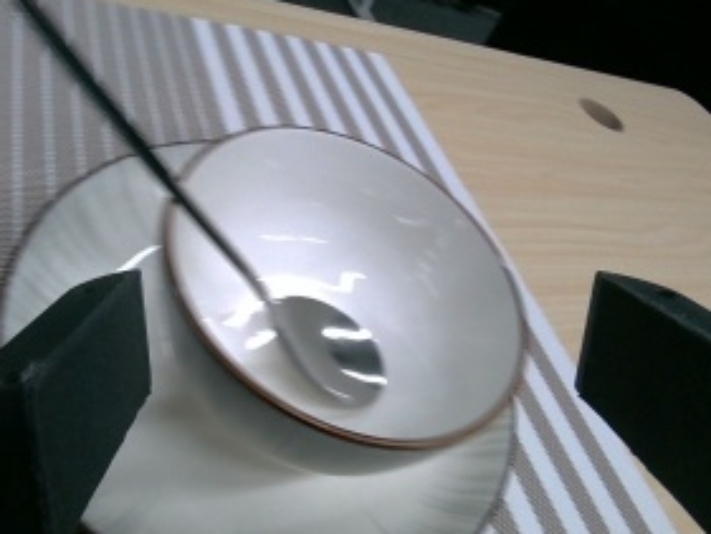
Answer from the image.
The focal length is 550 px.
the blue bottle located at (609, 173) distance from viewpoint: not in the image
